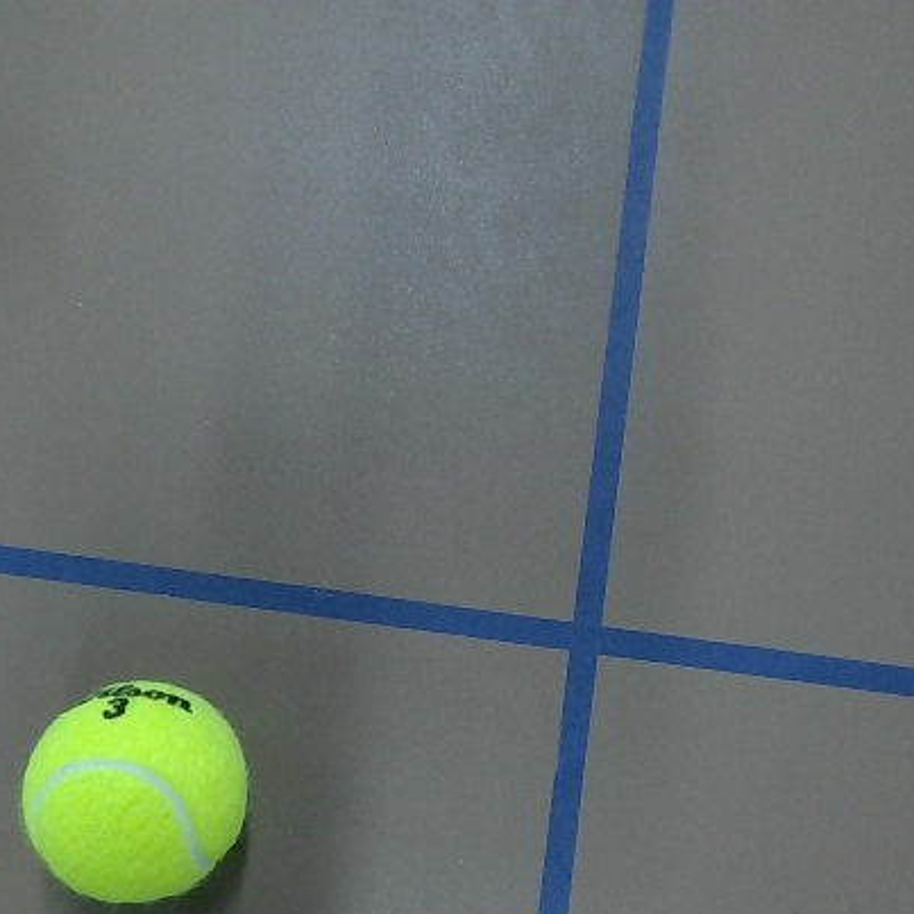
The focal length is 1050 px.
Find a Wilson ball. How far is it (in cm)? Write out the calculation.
Pixel: (137, 792)
Edge pixels: (21, 792), (248, 792)
Size in the image = 248 - 21 = 227 px
Actual size ≈ 6.8 cm
Distance = focal length * actual size / size in the image = 1050 * 6.8 / 227 = 31.5 cm
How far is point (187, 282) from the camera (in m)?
0.387
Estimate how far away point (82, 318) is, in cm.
38.6
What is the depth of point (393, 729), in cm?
36.8
